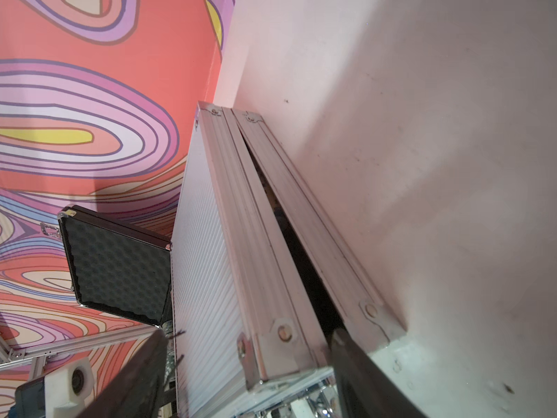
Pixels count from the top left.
depth at pixel (326, 80): 18 centimeters.
distance camera to pixel (521, 219): 10 centimeters.
depth reading for pixel (312, 237): 15 centimeters.
measured distance pixel (74, 121) to pixel (375, 95): 43 centimeters.
pixel (287, 83) distance from lens: 21 centimeters.
